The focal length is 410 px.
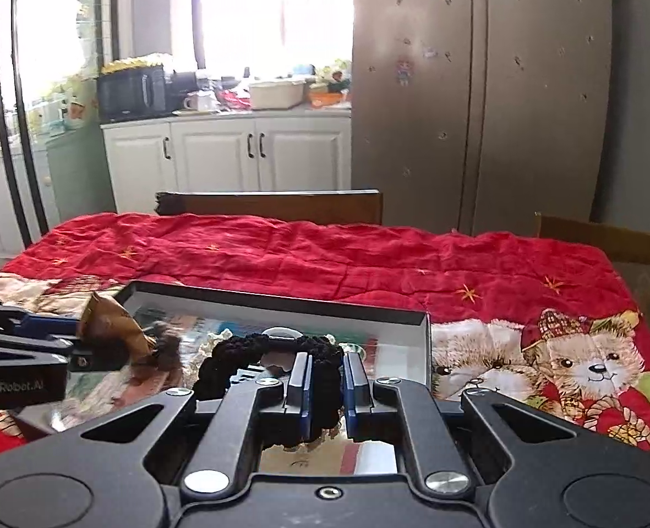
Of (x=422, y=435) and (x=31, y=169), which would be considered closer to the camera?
(x=422, y=435)

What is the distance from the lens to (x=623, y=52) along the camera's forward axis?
100.0 cm

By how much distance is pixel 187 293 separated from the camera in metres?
0.412

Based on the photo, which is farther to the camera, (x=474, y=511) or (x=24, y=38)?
(x=24, y=38)

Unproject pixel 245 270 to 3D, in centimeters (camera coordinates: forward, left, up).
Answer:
(51.0, 10.0, -0.9)

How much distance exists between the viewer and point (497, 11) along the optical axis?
3.439 ft

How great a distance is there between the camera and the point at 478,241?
567mm

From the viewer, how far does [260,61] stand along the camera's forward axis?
2.024 meters

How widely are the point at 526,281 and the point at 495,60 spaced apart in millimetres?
998

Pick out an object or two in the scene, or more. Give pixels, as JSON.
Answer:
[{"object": "black braided bracelet", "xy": [271, 352]}]

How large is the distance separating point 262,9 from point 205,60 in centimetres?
43.8

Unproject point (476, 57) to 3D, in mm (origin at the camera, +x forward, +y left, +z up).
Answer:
(1137, -486, 665)

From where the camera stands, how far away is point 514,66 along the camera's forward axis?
1.122 metres

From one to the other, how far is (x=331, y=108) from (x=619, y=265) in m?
1.479

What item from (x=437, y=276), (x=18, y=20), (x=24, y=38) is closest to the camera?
(x=437, y=276)

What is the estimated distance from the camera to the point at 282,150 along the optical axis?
1777 mm

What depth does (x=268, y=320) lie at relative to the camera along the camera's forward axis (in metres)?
0.399

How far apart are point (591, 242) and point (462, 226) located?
0.803 meters
